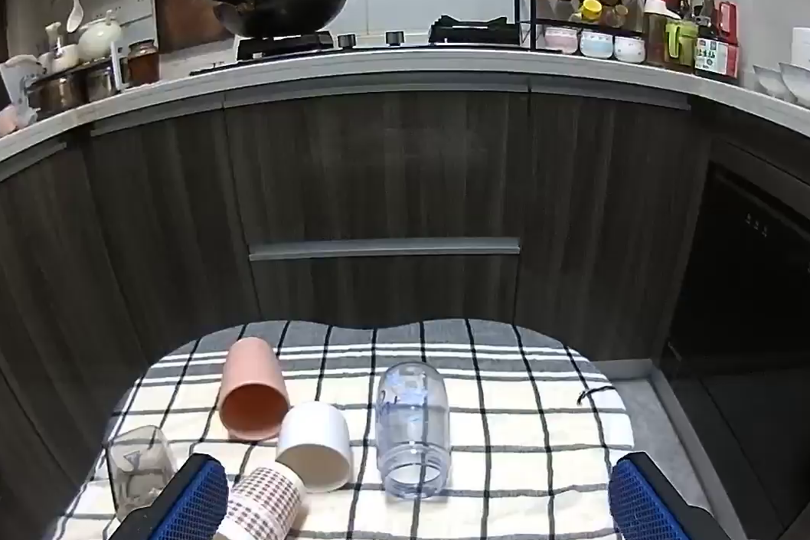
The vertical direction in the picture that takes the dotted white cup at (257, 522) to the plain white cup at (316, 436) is up.
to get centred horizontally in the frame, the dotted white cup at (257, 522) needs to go right.
